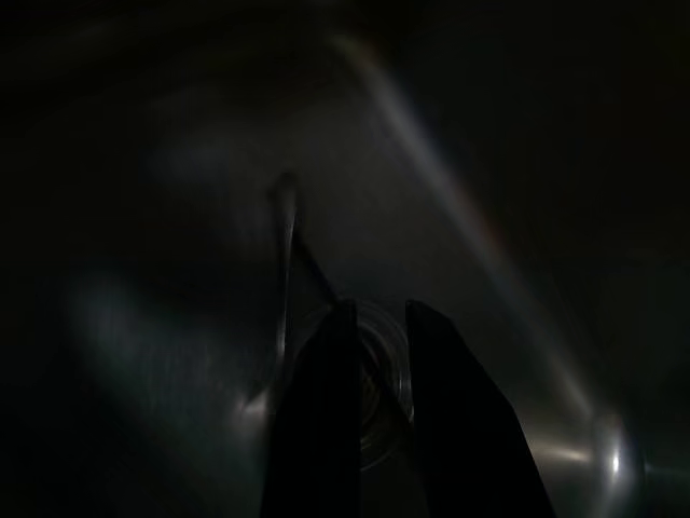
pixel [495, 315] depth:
0.308 meters
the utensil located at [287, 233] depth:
0.249 meters
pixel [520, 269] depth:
0.310 meters
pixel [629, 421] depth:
0.311 meters
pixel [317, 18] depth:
0.275 meters
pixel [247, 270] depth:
0.237 meters
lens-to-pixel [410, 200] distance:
0.297 meters
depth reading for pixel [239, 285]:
0.234 meters
